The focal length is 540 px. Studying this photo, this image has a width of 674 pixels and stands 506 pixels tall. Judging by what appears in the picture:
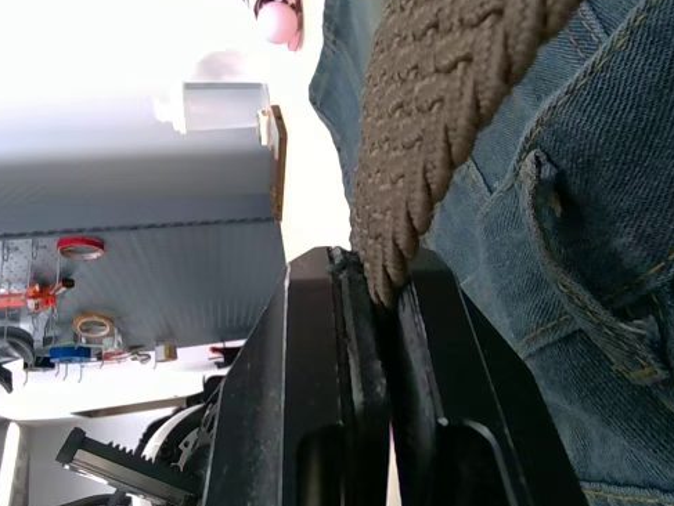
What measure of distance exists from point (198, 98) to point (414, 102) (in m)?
0.83

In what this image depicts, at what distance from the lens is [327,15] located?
446 mm

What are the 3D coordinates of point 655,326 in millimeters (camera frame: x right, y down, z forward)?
(73, 17, 126)

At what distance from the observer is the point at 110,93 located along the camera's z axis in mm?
823

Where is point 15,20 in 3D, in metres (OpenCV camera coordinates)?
(-0.419, -0.304, 0.702)

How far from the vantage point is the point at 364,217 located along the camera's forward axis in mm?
81

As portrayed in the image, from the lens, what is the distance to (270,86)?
0.84m

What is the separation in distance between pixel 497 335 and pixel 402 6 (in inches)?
1.84

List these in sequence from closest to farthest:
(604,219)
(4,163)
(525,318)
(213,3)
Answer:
(604,219) < (525,318) < (213,3) < (4,163)

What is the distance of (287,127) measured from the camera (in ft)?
2.58

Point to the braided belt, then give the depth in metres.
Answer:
[475, 43], 0.062 metres

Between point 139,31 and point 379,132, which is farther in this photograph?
point 139,31

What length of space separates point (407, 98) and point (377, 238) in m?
0.02

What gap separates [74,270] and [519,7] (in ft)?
4.01

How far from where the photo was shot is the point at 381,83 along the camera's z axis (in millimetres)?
79

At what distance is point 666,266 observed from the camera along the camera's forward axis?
12.3 cm

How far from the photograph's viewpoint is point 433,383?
2.40 inches

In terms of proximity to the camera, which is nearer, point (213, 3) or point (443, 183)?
point (443, 183)
